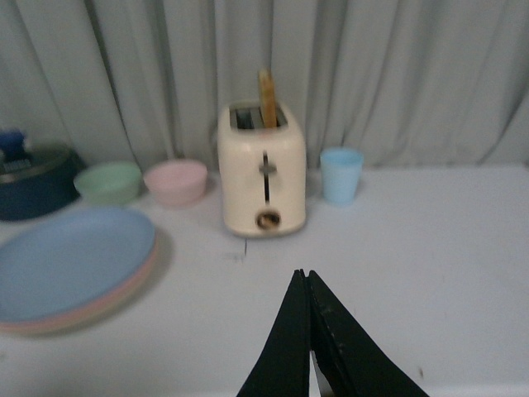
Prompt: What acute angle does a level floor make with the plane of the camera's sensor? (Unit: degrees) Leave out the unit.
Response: 58

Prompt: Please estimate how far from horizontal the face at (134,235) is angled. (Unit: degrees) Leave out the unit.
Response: 36

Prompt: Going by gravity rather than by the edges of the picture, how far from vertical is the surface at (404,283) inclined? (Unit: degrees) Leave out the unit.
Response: 90

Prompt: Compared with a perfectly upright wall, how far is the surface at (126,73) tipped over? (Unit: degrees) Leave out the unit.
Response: 0

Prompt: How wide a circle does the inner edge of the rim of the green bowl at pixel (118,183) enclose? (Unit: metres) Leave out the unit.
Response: 0.110

